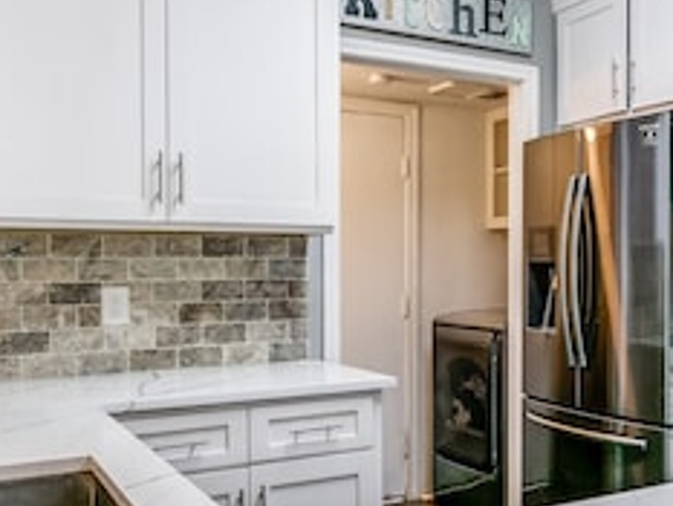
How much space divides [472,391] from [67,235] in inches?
83.6

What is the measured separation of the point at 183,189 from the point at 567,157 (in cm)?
136

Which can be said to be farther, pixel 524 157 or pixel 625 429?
pixel 524 157

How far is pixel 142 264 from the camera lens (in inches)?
121

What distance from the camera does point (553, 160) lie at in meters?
3.36

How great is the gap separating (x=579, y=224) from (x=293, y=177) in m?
1.02

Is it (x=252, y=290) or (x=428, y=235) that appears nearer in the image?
(x=252, y=290)

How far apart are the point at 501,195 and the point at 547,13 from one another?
1.53m

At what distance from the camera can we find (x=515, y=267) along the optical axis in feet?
11.9

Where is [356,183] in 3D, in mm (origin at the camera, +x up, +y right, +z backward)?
(368, 136, -4980)

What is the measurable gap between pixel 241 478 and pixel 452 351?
232 centimetres

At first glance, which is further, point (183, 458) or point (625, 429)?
point (625, 429)

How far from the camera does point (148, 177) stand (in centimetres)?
276

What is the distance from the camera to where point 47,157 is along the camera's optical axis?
2.67 m

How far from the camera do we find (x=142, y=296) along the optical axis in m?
3.07

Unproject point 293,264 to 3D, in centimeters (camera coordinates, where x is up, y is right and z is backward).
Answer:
(-4, -13, -324)

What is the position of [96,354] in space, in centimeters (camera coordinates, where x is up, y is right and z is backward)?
(-31, -70, -301)

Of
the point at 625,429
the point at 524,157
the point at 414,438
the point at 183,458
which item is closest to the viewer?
the point at 183,458

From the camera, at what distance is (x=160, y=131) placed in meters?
2.77

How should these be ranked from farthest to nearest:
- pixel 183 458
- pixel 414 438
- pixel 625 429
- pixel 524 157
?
pixel 414 438
pixel 524 157
pixel 625 429
pixel 183 458

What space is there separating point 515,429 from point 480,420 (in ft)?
2.05

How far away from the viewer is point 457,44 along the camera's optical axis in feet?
11.6

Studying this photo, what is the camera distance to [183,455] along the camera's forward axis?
96.5 inches
